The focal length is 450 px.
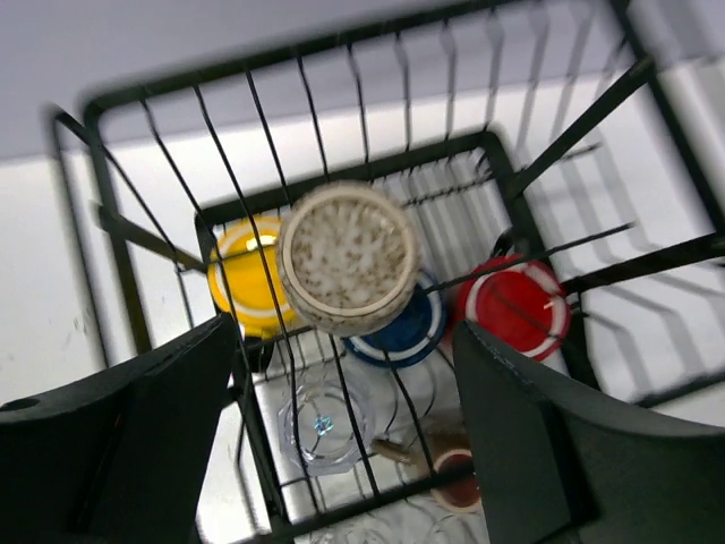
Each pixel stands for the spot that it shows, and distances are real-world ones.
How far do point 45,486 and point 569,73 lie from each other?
55.6 centimetres

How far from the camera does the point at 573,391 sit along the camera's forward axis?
86 millimetres

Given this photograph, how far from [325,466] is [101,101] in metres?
0.248

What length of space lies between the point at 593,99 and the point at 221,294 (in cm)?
43.7

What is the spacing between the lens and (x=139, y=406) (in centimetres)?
8.7

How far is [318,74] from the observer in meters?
0.411

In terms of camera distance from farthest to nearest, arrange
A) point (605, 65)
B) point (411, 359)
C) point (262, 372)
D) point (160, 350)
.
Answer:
point (605, 65), point (262, 372), point (411, 359), point (160, 350)

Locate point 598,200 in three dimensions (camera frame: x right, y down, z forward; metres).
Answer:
(0.247, -0.078, 0.457)

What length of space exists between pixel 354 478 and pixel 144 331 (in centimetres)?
28.4

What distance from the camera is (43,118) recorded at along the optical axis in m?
0.401

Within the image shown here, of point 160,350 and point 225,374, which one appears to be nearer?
point 160,350

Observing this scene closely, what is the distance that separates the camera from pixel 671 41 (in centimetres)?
45.3

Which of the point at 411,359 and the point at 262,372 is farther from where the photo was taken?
the point at 262,372

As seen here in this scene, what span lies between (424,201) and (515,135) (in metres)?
0.127

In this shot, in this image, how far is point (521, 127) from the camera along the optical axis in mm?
468

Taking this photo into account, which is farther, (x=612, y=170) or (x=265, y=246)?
(x=612, y=170)

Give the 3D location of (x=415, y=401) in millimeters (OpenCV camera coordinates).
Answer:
(50, 118, 411)

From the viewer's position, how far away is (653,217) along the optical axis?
1.494 ft

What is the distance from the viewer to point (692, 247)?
22.3cm

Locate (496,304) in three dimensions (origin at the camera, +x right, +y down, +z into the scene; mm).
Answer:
(98, 21, 321)

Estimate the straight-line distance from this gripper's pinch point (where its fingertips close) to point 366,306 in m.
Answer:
0.045

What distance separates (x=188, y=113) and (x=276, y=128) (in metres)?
0.086

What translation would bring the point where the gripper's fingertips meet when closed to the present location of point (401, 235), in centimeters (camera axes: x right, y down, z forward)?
(2.4, -3.5, 5.0)

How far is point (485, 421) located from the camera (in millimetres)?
112

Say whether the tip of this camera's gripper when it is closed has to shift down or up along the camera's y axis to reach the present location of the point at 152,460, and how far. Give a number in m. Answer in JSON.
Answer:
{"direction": "down", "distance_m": 0.021}

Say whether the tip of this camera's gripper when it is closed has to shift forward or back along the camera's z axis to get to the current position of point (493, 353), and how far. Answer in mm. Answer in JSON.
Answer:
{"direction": "back", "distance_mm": 39}

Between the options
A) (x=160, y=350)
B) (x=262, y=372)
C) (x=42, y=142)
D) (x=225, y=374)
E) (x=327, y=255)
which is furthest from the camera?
(x=42, y=142)
